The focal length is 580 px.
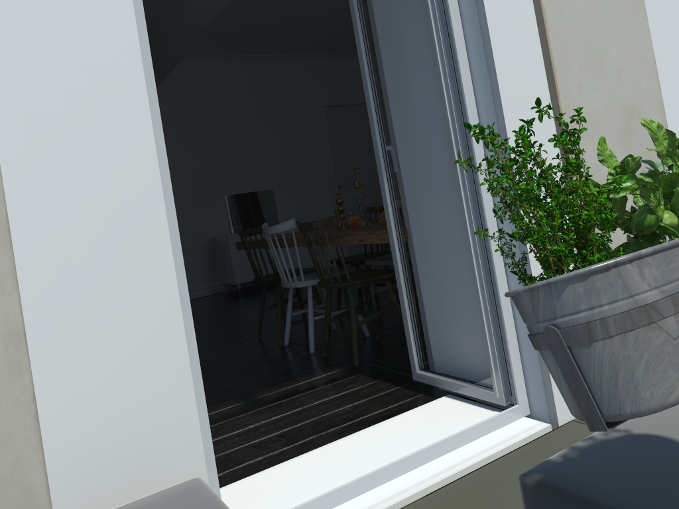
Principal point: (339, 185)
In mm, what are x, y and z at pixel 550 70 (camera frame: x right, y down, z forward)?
(750, -407, 2080)

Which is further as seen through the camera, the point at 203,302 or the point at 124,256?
the point at 203,302

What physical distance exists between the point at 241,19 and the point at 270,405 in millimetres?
4830

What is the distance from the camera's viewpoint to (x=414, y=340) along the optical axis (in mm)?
2588

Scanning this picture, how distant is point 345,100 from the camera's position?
885cm

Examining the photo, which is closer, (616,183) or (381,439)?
(616,183)

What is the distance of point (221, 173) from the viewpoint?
306 inches

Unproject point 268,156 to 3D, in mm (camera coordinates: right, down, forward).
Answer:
(-984, -393, 8134)

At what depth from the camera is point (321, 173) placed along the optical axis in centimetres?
853

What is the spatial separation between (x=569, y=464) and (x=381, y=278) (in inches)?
91.6

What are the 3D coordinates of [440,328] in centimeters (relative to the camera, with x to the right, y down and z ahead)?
(257, 364, 1482)

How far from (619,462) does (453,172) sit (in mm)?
15744

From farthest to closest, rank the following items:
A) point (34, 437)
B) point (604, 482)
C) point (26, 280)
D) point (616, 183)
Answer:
point (26, 280), point (34, 437), point (604, 482), point (616, 183)

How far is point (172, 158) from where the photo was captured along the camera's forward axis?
24.5 feet

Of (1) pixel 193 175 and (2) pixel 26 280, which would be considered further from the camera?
(1) pixel 193 175

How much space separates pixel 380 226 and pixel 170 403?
212 cm

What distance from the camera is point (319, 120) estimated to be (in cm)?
858

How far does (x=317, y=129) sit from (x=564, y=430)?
6.89m

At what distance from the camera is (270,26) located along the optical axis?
6.96 metres

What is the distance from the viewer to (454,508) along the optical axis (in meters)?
1.61

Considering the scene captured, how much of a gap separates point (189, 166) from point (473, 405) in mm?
5929

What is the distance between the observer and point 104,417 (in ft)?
4.29

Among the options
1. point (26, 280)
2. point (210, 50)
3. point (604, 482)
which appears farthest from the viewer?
point (210, 50)
